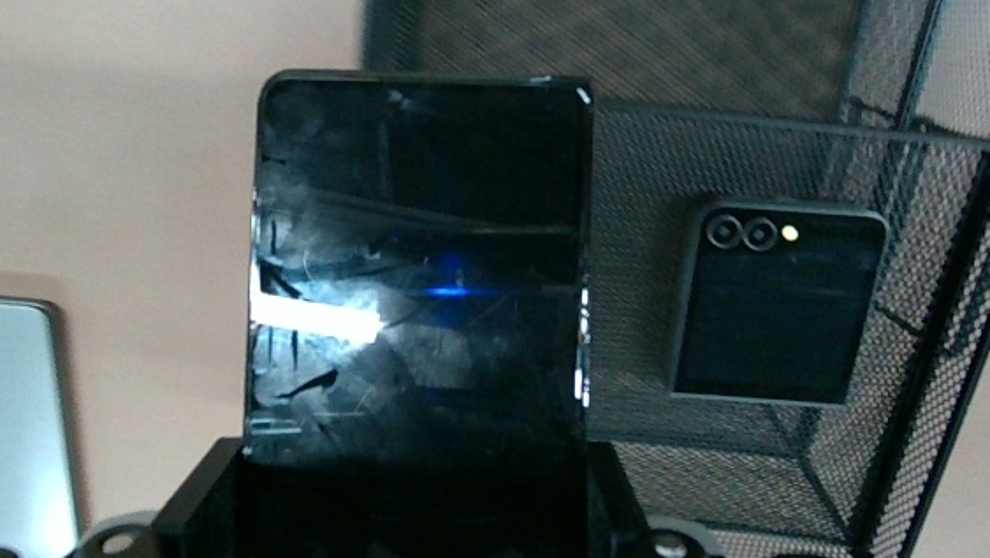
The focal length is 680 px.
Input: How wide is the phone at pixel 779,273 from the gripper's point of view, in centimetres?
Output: About 7.1 centimetres.
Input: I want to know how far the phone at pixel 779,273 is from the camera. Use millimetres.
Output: About 257 millimetres.
